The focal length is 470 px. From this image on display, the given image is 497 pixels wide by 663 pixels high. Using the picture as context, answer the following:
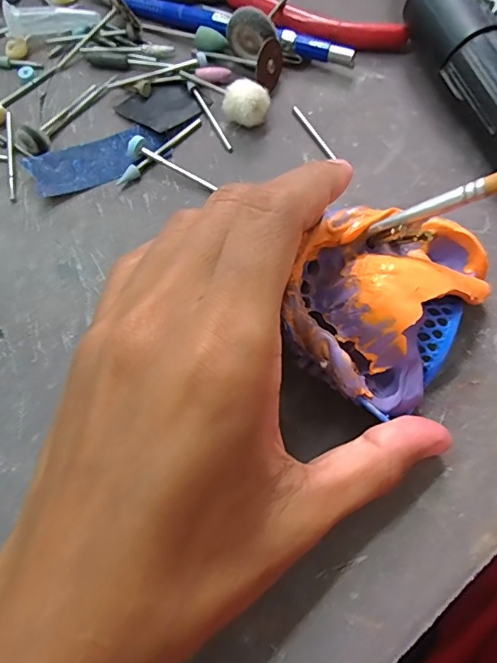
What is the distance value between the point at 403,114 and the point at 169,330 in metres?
0.16

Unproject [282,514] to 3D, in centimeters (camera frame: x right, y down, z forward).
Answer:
(0.9, 4.9, 12.7)

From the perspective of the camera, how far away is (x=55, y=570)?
110 mm

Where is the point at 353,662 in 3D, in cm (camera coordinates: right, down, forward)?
(3.2, 10.1, 14.4)

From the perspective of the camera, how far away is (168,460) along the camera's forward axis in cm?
10.8

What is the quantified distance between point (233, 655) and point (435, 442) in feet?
0.30

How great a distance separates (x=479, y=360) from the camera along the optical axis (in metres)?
0.17

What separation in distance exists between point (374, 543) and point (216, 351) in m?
0.09

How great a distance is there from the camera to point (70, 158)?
0.20 metres

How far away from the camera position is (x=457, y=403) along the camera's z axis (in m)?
0.17

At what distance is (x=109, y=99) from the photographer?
21.6 centimetres

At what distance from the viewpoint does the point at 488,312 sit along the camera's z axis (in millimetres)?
178

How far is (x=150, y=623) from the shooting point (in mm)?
111

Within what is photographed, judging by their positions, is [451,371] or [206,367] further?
[451,371]

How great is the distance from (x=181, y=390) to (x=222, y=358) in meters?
0.01

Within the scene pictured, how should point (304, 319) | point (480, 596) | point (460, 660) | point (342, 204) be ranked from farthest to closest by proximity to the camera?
1. point (480, 596)
2. point (460, 660)
3. point (342, 204)
4. point (304, 319)

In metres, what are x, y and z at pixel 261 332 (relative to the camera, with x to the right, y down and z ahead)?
(0.003, 0.000, 0.111)

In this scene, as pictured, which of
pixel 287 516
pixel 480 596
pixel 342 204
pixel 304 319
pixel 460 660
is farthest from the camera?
pixel 480 596

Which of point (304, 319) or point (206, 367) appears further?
point (304, 319)

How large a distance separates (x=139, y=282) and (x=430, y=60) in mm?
168

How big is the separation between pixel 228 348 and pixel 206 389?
0.01 meters

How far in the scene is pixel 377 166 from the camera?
0.20 metres
